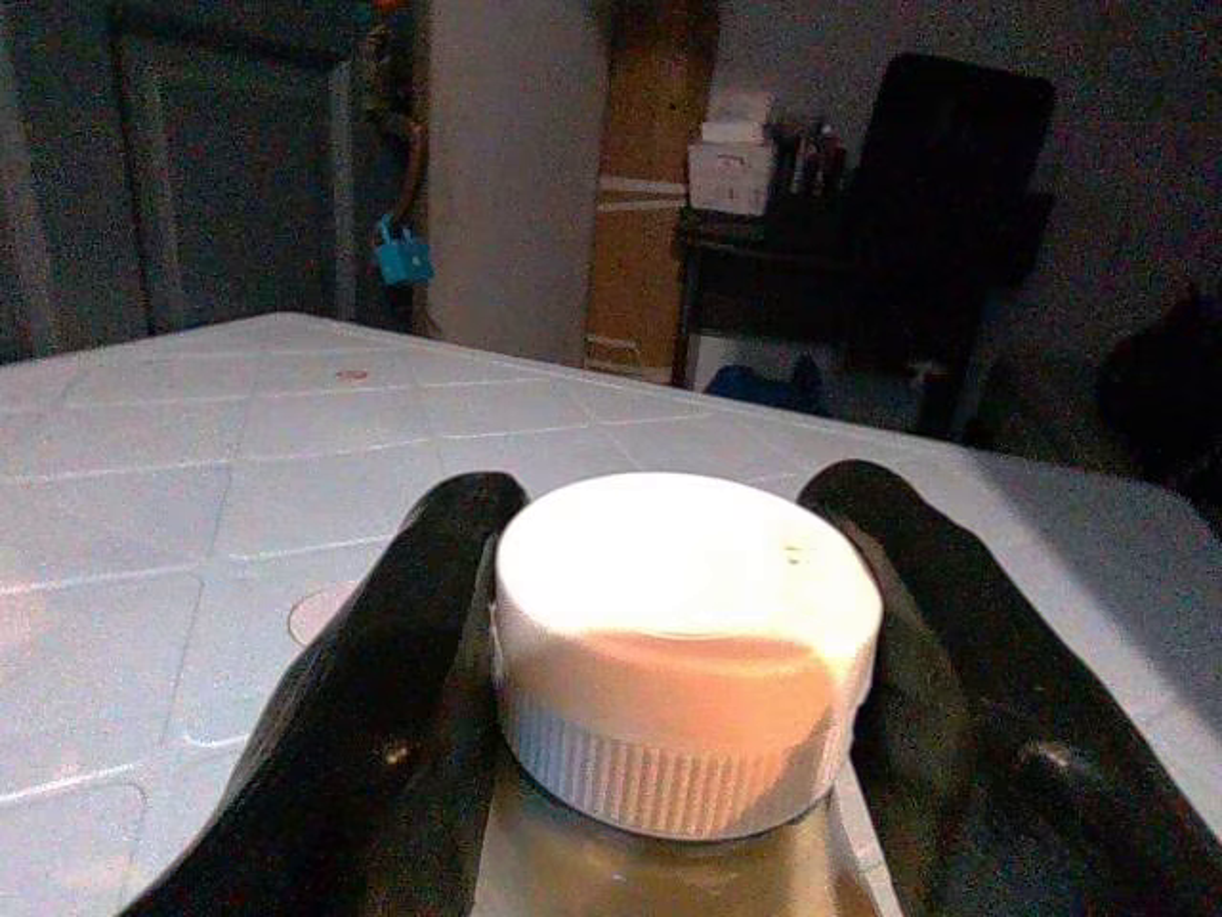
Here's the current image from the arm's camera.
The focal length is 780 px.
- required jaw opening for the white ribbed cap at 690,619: 3.3 cm.
